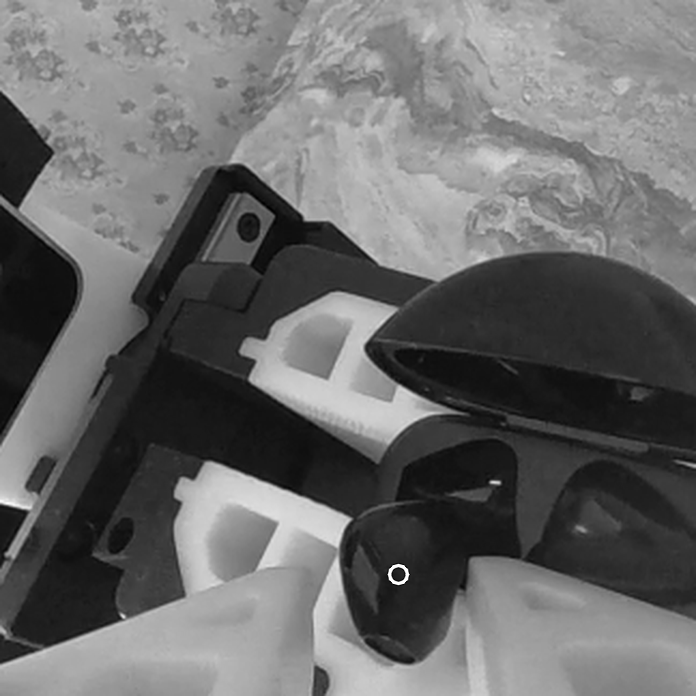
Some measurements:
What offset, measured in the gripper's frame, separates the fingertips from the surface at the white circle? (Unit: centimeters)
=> right by 0.1, then up by 0.8, then back by 0.4
